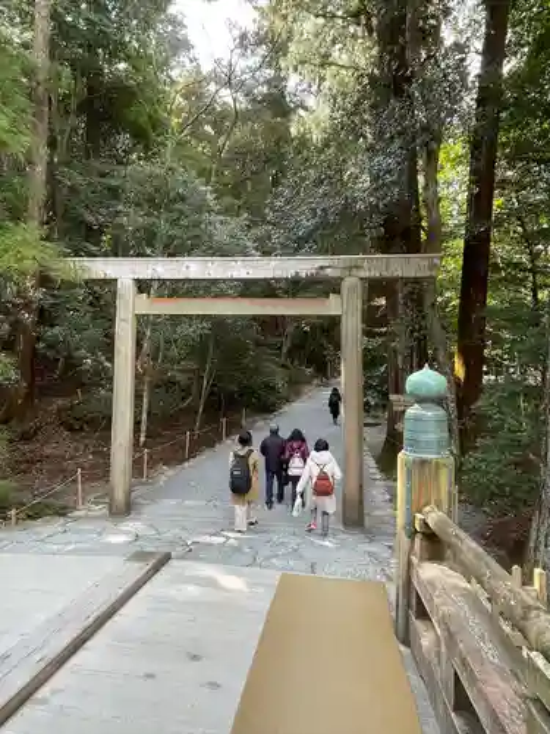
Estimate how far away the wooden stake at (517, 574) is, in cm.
243.6
